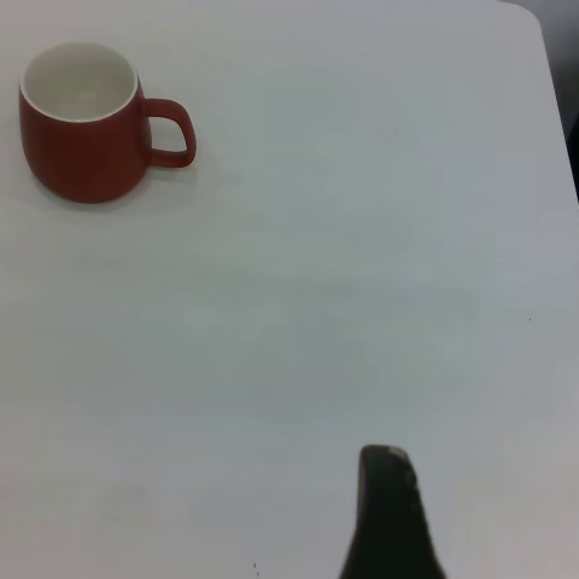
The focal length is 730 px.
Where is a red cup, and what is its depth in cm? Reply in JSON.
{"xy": [85, 107], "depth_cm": 57.6}
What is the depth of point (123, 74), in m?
0.537
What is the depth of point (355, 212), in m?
0.576
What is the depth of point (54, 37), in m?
0.640
